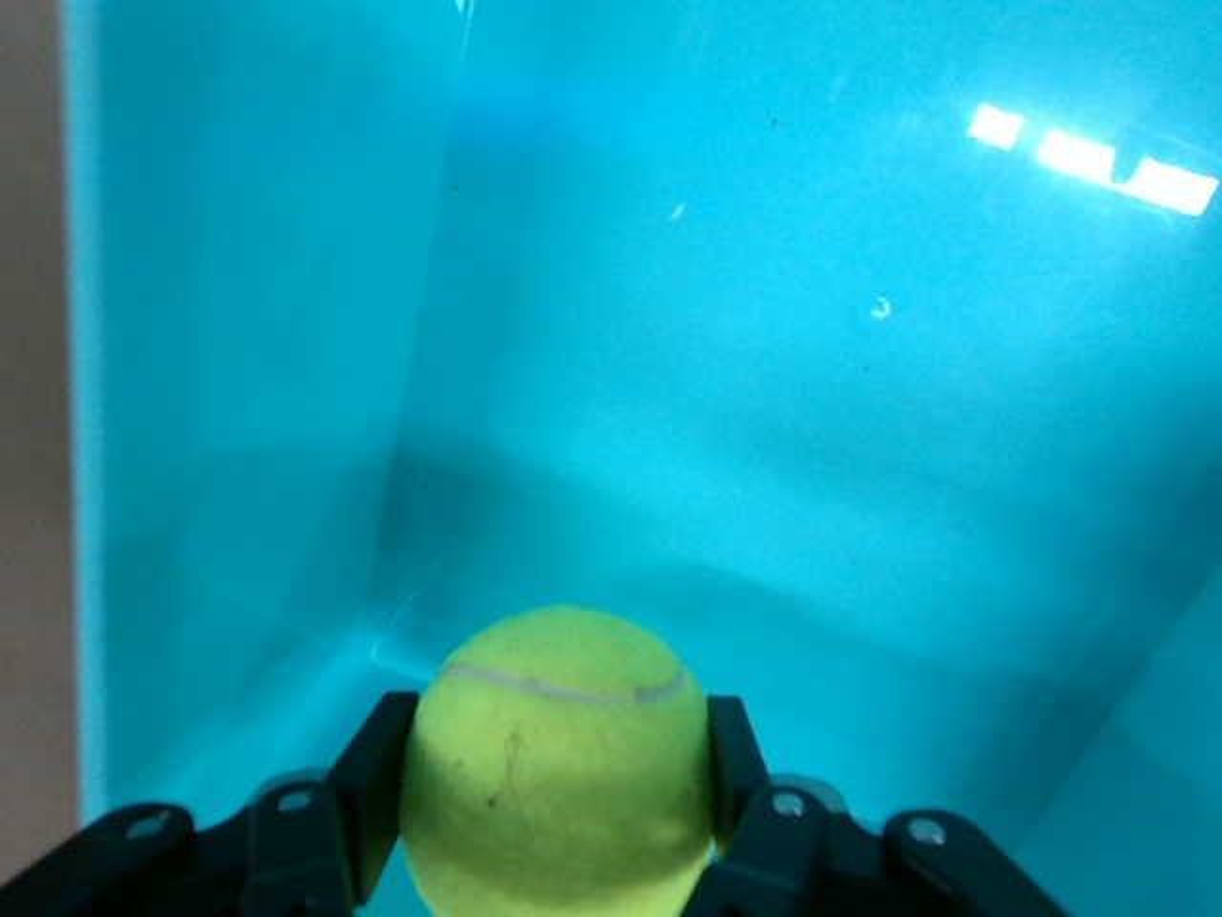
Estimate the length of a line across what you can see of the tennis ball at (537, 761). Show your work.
Actual size ≈ 5.5 cm
Opposite edges: (405, 761), (709, 761)
Size in the image = 709 − 405 = 304 px
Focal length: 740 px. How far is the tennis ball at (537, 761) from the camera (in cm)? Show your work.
Distance from the camera = focal length × actual size ÷ size in the image = 740 × 5.5 ÷ 304 = 13.4 cm
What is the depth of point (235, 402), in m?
0.141
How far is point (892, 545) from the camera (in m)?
0.207
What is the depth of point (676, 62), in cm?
17.0
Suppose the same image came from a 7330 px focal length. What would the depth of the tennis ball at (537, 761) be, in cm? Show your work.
Distance from the camera = focal length × actual size ÷ size in the image = 7330 × 5.5 ÷ 304 = 132.6 cm
